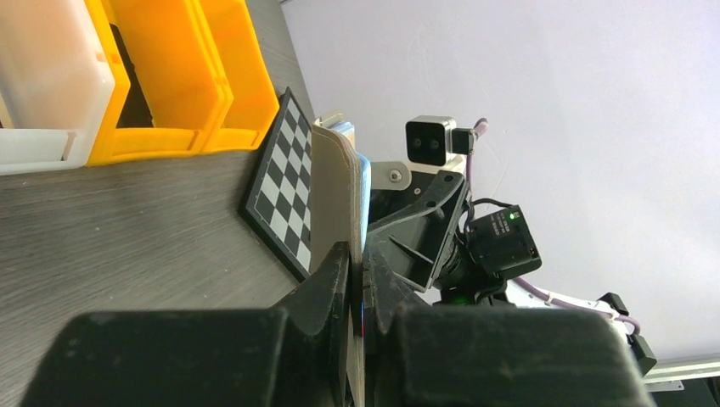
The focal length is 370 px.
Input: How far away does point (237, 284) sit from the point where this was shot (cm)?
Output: Around 41.7 cm
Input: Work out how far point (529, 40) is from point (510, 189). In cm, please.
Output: Around 30.3 cm
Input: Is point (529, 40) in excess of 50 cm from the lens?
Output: Yes
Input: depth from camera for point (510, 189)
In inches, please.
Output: Around 30.9 in
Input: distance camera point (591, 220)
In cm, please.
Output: Around 76.2 cm
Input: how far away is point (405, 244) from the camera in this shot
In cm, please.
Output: Around 26.8 cm
